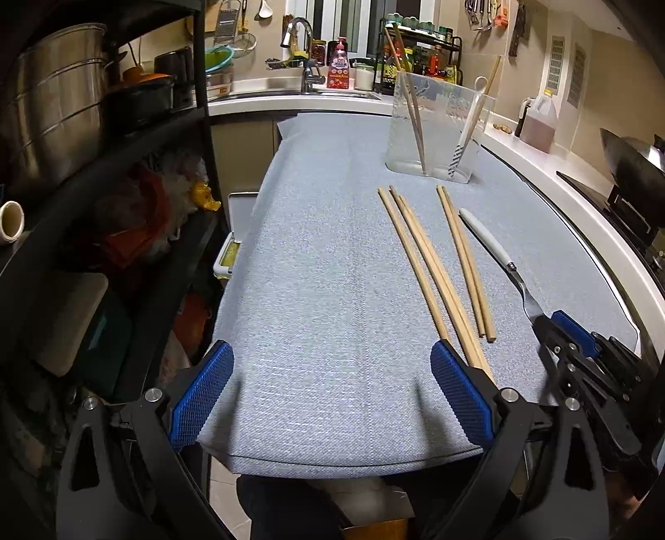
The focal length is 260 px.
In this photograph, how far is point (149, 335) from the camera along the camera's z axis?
0.463m

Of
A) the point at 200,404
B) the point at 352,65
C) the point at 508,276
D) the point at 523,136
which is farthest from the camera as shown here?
the point at 352,65

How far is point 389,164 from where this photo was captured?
0.358 metres

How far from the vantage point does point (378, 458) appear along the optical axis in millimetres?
101

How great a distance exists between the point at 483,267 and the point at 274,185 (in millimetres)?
261

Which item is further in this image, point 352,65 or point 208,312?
point 352,65

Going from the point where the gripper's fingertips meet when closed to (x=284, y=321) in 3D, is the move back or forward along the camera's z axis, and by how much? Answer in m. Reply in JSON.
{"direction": "forward", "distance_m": 0.030}

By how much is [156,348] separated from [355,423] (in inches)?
21.15

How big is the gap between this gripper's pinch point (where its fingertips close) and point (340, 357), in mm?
22

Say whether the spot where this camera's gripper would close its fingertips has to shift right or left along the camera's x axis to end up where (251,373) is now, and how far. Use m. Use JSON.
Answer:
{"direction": "left", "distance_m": 0.046}

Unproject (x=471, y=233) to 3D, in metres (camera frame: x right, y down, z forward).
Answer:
(0.153, -0.040, 0.252)

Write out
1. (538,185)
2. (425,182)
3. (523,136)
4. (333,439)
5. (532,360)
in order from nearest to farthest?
1. (333,439)
2. (532,360)
3. (425,182)
4. (538,185)
5. (523,136)

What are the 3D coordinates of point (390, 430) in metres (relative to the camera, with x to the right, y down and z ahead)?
(0.030, 0.084, 0.112)

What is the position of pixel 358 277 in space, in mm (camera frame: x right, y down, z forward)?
(20, 5, 194)

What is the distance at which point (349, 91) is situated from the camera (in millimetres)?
987

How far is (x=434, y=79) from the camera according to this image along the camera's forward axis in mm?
254

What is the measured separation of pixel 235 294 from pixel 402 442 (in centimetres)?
14.9

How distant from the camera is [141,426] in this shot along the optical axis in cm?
4.8

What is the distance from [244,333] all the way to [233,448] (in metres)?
0.073

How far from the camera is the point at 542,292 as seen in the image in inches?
7.62

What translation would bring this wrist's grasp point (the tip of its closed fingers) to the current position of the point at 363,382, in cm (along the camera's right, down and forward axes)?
(1.8, 2.8, 0.3)

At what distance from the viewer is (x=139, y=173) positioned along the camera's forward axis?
48.3 centimetres

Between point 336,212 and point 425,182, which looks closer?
point 336,212

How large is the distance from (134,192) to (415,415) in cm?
70.7

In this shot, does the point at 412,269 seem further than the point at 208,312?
No

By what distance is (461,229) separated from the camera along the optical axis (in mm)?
256

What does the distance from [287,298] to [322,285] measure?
2.7 cm
